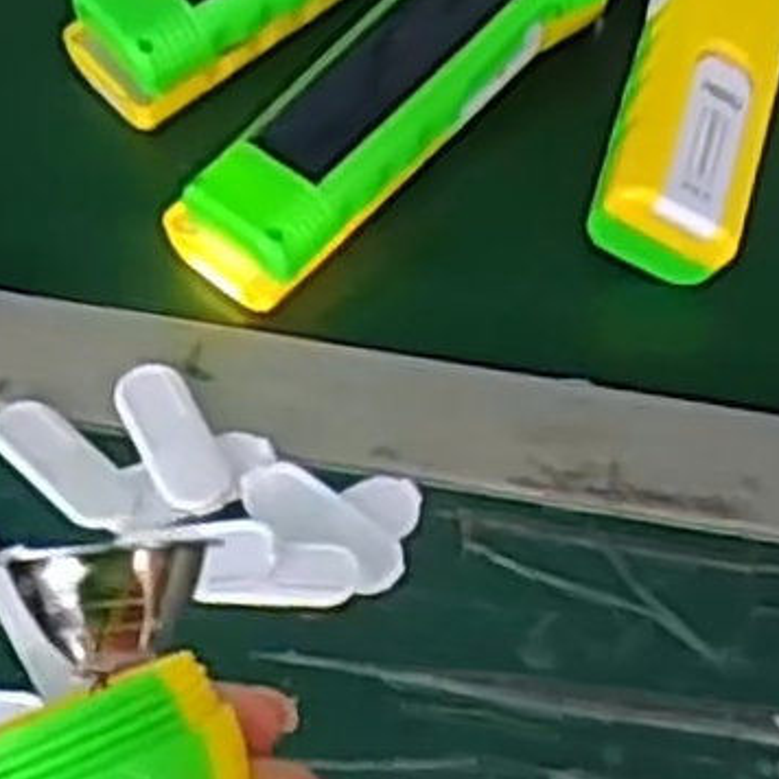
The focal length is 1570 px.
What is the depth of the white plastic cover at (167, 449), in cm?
43.7
